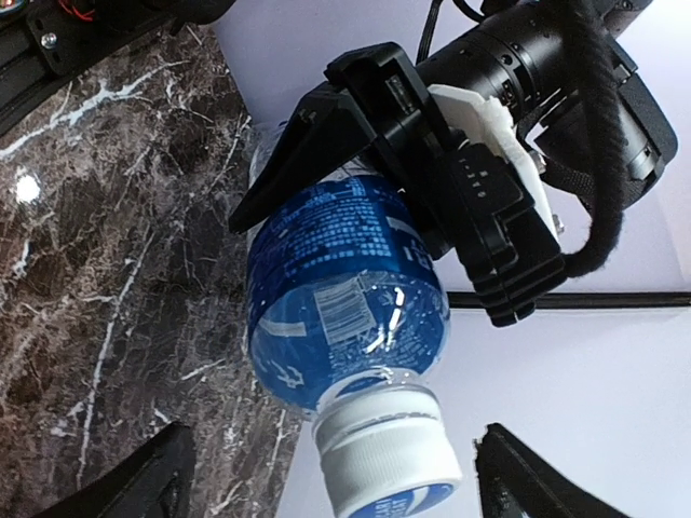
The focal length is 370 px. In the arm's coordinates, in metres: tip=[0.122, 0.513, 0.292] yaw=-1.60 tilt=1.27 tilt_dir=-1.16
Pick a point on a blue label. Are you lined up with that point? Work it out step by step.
Blue label: pixel (411, 502)
Spot straight below the gripper: left of the image
Gap right in the image ≈ -0.024 m, after correcting for the viewing angle (in raw pixels, the point is right of the landing spot)
Gap up in the image ≈ 0.003 m
Image right, in the arm's axes = (cos(yaw), sin(yaw)) = (cos(-1.60), sin(-1.60)) = (-0.029, -1.000)
Image up, in the arm's axes = (-sin(yaw), cos(yaw)) = (1.000, -0.029)
Move = gap right * image right + gap up * image up = -0.024 * (-0.029, -1.000) + 0.003 * (1.000, -0.029) = (0.004, 0.024) m
Target = tip + move = (0.122, 0.513) + (0.004, 0.024) = (0.126, 0.537) m
Length of the move = sqrt(0.004^2 + 0.024^2) = 0.024 m
Lined up (within 0.02 m)? 0.024 >= 0.02, so no
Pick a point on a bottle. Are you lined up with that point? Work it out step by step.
Bottle: pixel (349, 308)
Spot straight below the gripper: left of the image
Gap right in the image ≈ -0.004 m
Gap up in the image ≈ 0.041 m
Image right, in the arm's axes = (cos(yaw), sin(yaw)) = (cos(-1.60), sin(-1.60)) = (-0.029, -1.000)
Image up, in the arm's axes = (-sin(yaw), cos(yaw)) = (1.000, -0.029)
Move = gap right * image right + gap up * image up = -0.004 * (-0.029, -1.000) + 0.041 * (1.000, -0.029) = (0.041, 0.003) m
Target = tip + move = (0.122, 0.513) + (0.041, 0.003) = (0.163, 0.516) m
Length of the move = sqrt(0.041^2 + 0.003^2) = 0.041 m
Lined up (within 0.02 m)? 0.041 >= 0.02, so no
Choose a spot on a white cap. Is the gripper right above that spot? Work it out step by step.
White cap: pixel (384, 447)
Spot straight below the gripper: left of the image
Gap right in the image ≈ -0.026 m, after correcting for the viewing angle (in raw pixels, the point is right of the landing spot)
Gap up in the image ≈ 0.017 m
Image right, in the arm's axes = (cos(yaw), sin(yaw)) = (cos(-1.60), sin(-1.60)) = (-0.029, -1.000)
Image up, in the arm's axes = (-sin(yaw), cos(yaw)) = (1.000, -0.029)
Move = gap right * image right + gap up * image up = -0.026 * (-0.029, -1.000) + 0.017 * (1.000, -0.029) = (0.018, 0.026) m
Target = tip + move = (0.122, 0.513) + (0.018, 0.026) = (0.140, 0.539) m
Length of the move = sqrt(0.018^2 + 0.026^2) = 0.032 m
Lined up (within 0.02 m)? 0.032 >= 0.02, so no
